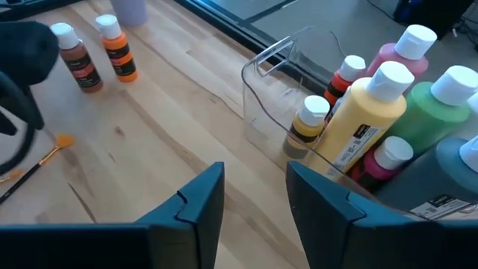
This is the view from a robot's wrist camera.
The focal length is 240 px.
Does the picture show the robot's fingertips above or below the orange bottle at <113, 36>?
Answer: below
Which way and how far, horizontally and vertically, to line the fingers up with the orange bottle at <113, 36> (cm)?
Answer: 18.3 centimeters left, 6.2 centimeters up
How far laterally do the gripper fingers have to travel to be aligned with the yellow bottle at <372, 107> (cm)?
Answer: 10.5 centimeters right
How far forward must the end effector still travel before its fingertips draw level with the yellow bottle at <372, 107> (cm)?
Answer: 10.5 centimeters
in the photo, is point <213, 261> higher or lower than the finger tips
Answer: lower
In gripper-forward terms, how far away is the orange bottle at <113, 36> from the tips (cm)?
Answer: 26.3 centimeters
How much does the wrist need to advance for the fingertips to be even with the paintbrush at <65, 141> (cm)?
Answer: 20.2 centimeters
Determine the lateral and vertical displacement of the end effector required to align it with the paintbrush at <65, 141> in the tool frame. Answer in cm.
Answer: 24.3 centimeters left, 7.0 centimeters down
